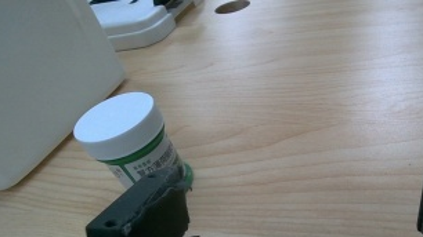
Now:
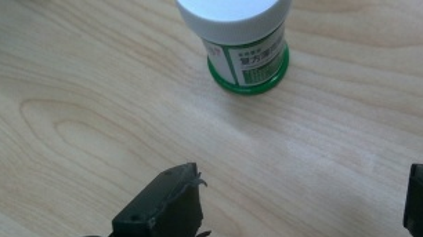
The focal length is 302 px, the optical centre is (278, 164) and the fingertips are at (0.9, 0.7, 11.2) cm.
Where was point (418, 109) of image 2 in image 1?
[299, 175]
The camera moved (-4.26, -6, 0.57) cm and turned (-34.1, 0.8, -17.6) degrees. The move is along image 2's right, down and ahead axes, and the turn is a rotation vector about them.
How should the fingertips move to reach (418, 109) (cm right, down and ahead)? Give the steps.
In image 1: (299, 175)
Lens distortion: small
Corrected for the turn = (299, 175) rotated by (34.1, -0.8, 17.6) degrees = (324, -14)
Parallax in y = -14 - 109 = -123 px
Pixels from centre = -14 - 164 = -178 px
Depth = (focal length * move down - pixels from centre * move ahead) / parallax = (302 * (-6) - (-178) * 0.57) / (-123) = (-1812 - (-101.46)) / (-123) = -1710.54 / (-123) = 13.9 cm
Right of the camera = (x - centre x) * depth / focal length = (418 - 278) * 13.9 / 302 = 6.4 cm
Down from the camera = (y - centre y) * depth / focal length = (109 - 164) * 13.9 / 302 = -2.5 cm
From the fingertips = (right, down, depth) - fingertips = (6.4, -2.5, 13.9) - (0.9, 0.7, 11.2) = (5.5, -3.2, 2.7) cm
Between the fingers? no
